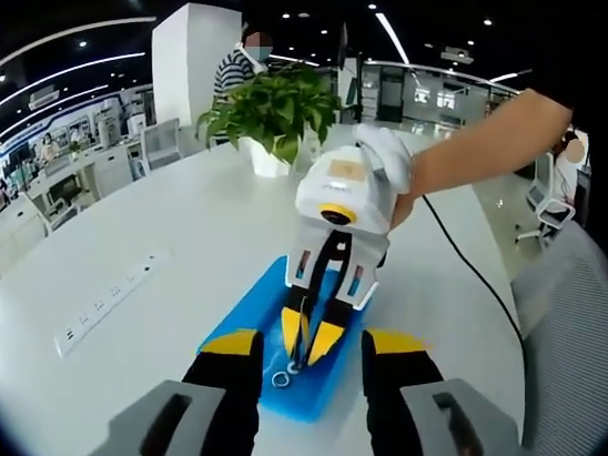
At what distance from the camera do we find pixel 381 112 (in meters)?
5.280

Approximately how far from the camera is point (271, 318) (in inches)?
10.51

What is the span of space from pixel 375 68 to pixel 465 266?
6184 mm

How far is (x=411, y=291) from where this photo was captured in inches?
11.73

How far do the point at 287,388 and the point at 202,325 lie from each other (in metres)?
0.135

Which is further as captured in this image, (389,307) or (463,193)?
(463,193)

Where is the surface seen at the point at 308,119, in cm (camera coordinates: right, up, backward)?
(1.2, 28.8, -57.5)

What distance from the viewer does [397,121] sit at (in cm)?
519.0

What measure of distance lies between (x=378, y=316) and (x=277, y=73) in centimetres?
62.3

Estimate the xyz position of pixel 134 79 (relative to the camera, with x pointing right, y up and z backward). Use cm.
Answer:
(-384.8, 332.0, -341.0)

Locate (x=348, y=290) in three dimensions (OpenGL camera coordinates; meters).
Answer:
(0.038, -0.053, -0.190)

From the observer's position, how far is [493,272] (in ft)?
1.003

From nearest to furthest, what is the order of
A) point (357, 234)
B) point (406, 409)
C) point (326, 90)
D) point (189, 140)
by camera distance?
1. point (406, 409)
2. point (357, 234)
3. point (326, 90)
4. point (189, 140)

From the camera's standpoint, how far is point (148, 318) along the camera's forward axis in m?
0.255

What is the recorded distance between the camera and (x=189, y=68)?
2160 millimetres

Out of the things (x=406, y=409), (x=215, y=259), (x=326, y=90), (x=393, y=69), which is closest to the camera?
(x=406, y=409)

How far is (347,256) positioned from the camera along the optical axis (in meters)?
0.201

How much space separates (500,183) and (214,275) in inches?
163.83

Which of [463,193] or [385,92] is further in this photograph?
[385,92]

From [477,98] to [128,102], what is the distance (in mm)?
7995

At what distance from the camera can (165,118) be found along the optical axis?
2713 mm

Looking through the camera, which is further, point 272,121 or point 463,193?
point 463,193

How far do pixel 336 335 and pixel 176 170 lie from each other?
0.894 metres
